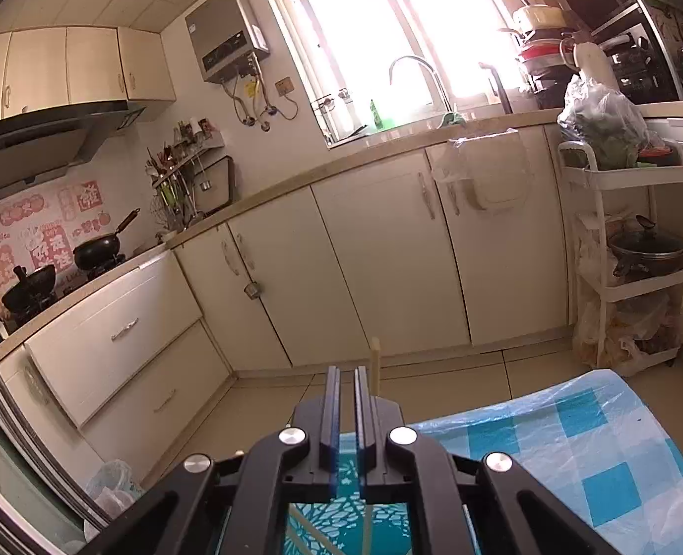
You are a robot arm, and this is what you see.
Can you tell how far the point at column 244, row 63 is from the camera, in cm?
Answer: ~122.1 cm
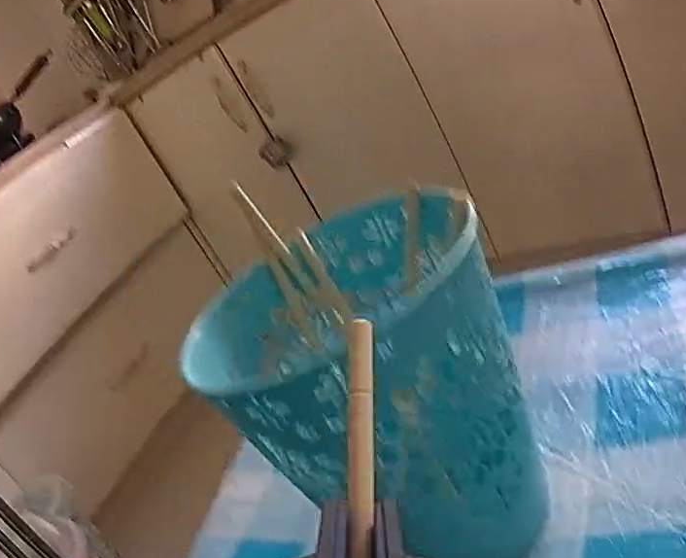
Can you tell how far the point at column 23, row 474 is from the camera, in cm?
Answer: ~104.6 cm
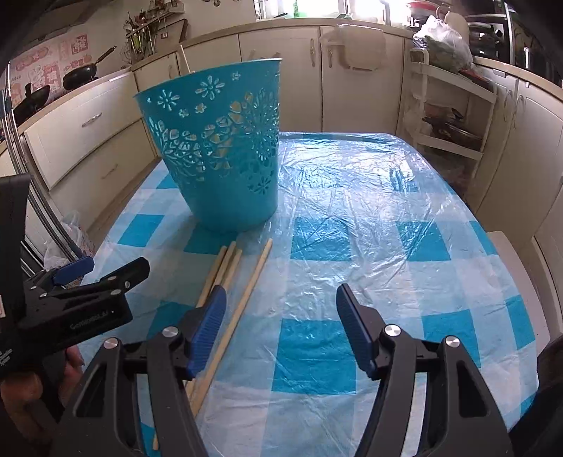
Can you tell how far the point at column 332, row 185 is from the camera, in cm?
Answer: ~26.2 cm
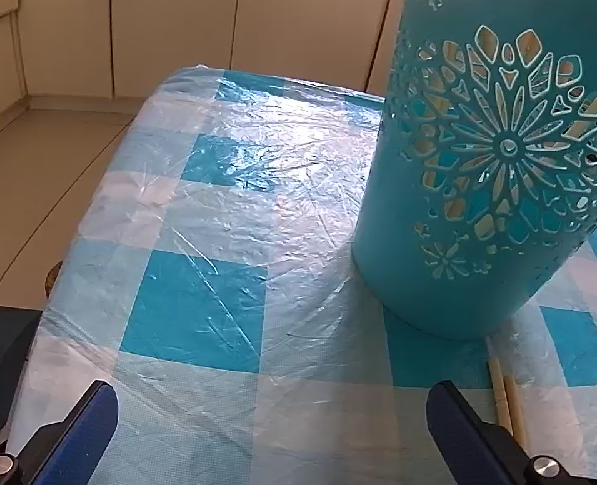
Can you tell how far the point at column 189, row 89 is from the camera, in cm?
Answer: ~29.6 cm
